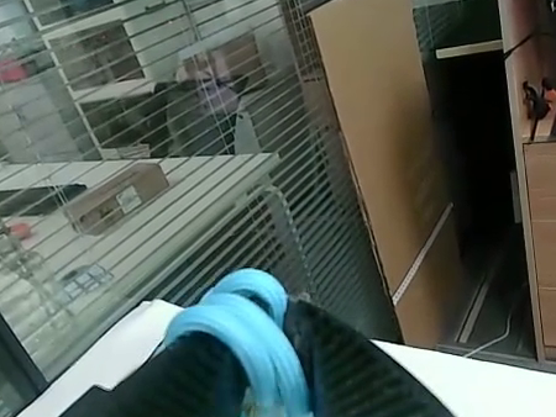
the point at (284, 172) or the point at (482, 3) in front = The point at (284, 172)
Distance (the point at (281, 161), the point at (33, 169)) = 49.2 centimeters
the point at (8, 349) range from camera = 67.5 centimeters
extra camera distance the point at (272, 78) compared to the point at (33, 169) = 33.8 centimeters
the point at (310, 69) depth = 116.2 centimeters
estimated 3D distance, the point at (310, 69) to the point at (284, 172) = 22.6 centimeters
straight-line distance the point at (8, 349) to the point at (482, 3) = 168.7 centimeters
